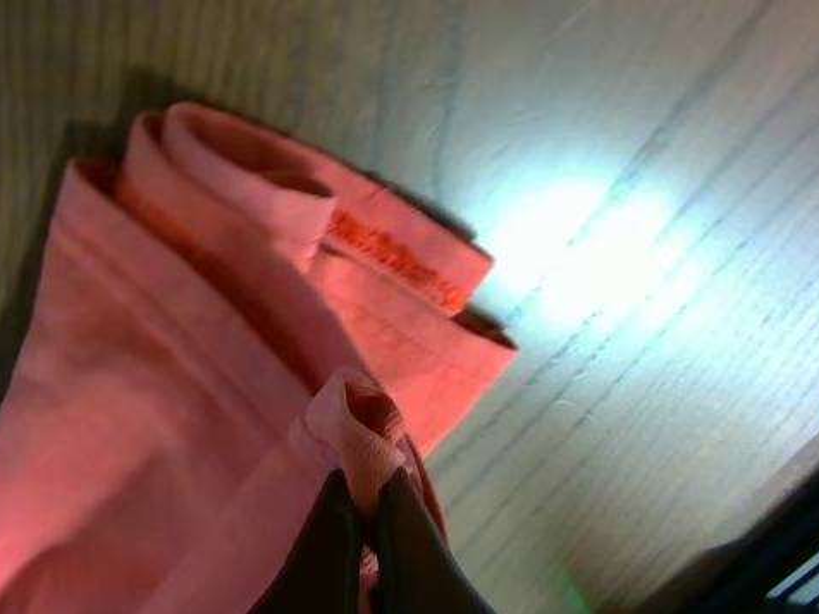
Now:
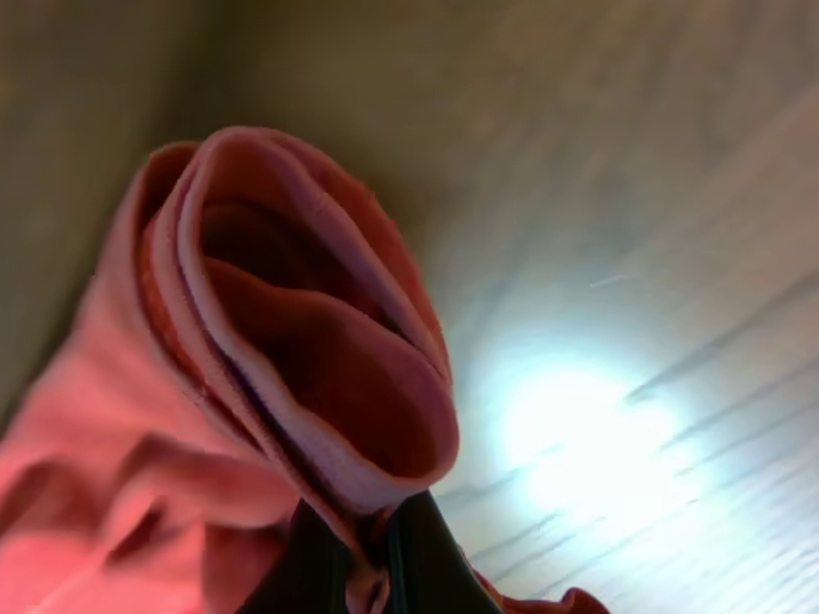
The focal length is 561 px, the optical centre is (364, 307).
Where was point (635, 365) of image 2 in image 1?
[628, 119]
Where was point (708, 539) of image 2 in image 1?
[753, 290]
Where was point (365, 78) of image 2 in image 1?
out of view
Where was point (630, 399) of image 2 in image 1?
[633, 164]
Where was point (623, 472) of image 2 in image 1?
[645, 251]
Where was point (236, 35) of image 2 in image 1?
out of view
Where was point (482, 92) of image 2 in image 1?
out of view
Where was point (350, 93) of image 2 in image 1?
out of view
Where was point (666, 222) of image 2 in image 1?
out of view
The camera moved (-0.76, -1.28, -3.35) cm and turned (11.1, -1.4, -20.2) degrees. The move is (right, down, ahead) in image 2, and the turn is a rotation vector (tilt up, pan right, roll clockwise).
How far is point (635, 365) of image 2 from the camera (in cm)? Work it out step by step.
Match in image 1: (628, 119)
Lens distortion: small
With the camera's turn undone = (628, 119) rotated by (-11.1, 1.4, 20.2) degrees = (666, 332)
Disparity in y = 332 − 365 = -33 px
Pixels from centre = 332 − 307 = 25 px
Depth = (focal length × move down − pixels from centre × move ahead) / disparity = (561 × (-1.28) − 25 × (-3.35)) / (-33) = (-718.08 − (-83.75)) / (-33) = -634.33 / (-33) = 19.2 cm
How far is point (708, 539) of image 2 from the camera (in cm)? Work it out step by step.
Match in image 1: (753, 290)
Lens distortion: small
With the camera's turn undone = (753, 290) rotated by (-11.1, 1.4, 20.2) degrees = (750, 545)
Disparity in x = 750 − 708 = 42 px
Pixels from centre = 750 − 364 = 386 px
Depth = (focal length × move right − pixels from centre × move ahead) / disparity = (561 × (-0.76) − 386 × (-3.35)) / 42 = (-426.36 − (-1293.1)) / 42 = 866.74 / 42 = 20.6 cm
